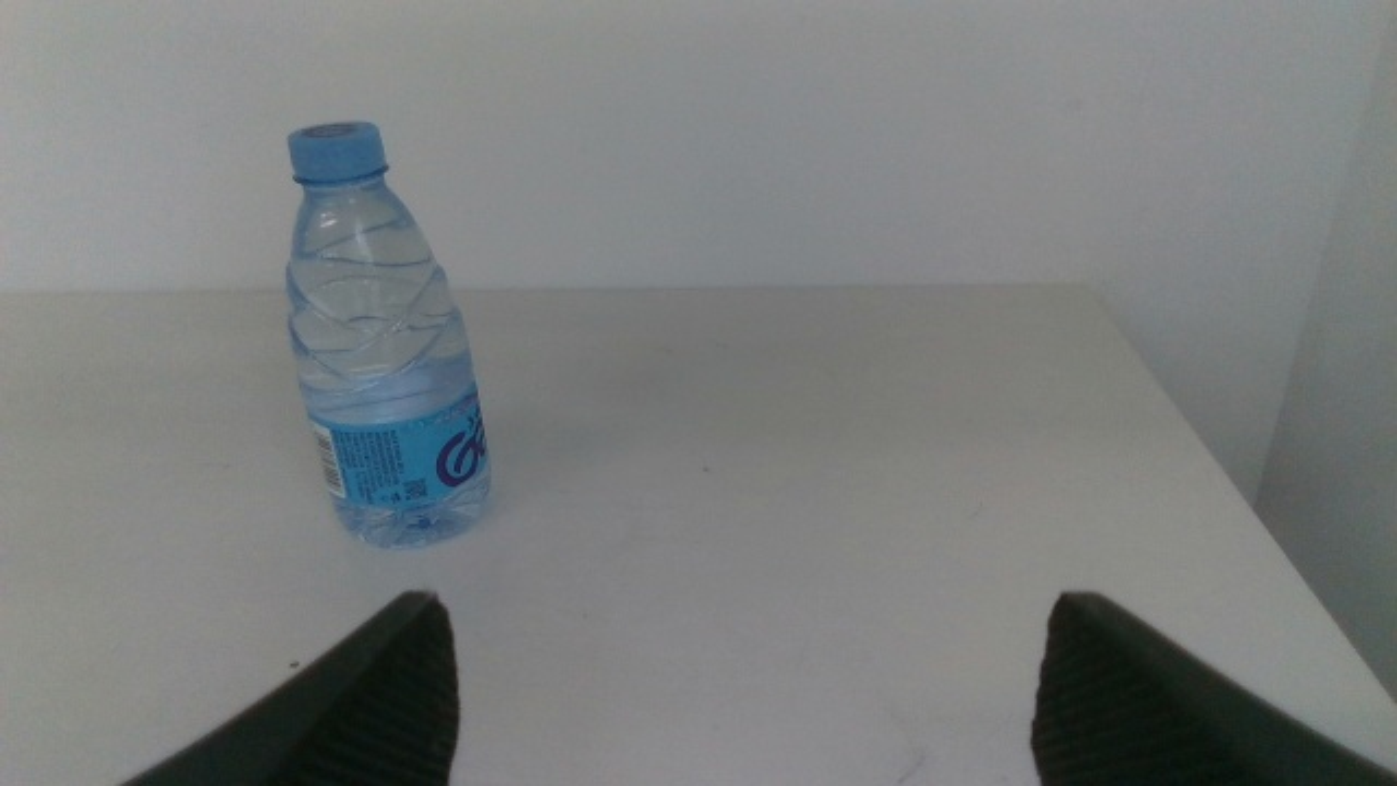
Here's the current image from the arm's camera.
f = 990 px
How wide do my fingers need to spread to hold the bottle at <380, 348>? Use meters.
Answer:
Approximately 0.06 m
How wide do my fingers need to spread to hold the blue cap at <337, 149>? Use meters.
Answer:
Approximately 0.03 m
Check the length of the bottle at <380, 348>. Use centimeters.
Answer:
Approximately 17 cm
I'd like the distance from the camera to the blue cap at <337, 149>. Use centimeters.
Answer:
Approximately 34 cm
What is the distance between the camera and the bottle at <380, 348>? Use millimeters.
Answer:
Approximately 364 mm
